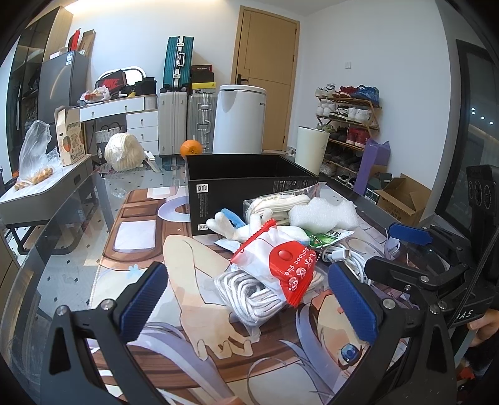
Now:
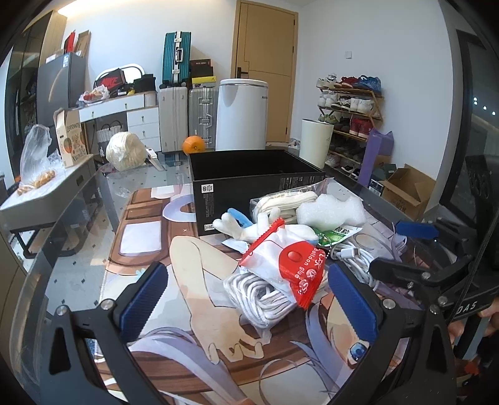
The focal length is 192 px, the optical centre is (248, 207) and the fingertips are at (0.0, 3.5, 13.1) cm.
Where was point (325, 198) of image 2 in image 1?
[317, 201]
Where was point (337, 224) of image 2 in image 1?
[329, 227]
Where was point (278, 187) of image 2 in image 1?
[271, 190]
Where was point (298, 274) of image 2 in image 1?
[288, 272]
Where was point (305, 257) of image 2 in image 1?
[296, 256]
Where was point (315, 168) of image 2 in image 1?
[308, 172]
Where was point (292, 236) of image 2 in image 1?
[283, 236]
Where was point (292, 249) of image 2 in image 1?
[283, 247]
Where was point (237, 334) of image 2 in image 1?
[226, 331]
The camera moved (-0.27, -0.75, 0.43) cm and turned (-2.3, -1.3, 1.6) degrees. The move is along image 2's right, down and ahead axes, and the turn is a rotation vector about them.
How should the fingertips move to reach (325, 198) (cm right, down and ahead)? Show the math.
Match in image 1: (317, 201)
Lens distortion: small
With the camera's turn undone = (317, 201) rotated by (2.3, 1.3, -1.6) degrees = (322, 191)
Shift in y = 191 − 198 = -7 px, too small to triangulate
Depth ≈ 21.0 cm
Right of the camera ≈ 8.9 cm
Down from the camera ≈ -1.0 cm
Offset = (right, down, depth) − fingertips = (8.9, -1.0, 21.0) − (0.0, 3.5, 13.1) = (8.9, -4.5, 7.9) cm
Between the fingers? no
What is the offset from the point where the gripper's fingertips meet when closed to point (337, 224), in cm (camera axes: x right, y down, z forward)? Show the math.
Match in image 1: (329, 227)
Lens distortion: small
With the camera's turn undone = (329, 227) rotated by (2.3, 1.3, -1.6) degrees = (334, 217)
Shift in y = 217 − 224 = -7 px, too small to triangulate
Depth ≈ 20.5 cm
Right of the camera ≈ 10.3 cm
Down from the camera ≈ 2.0 cm
Offset = (right, down, depth) − fingertips = (10.3, 2.0, 20.5) − (0.0, 3.5, 13.1) = (10.3, -1.5, 7.4) cm
Between the fingers? no
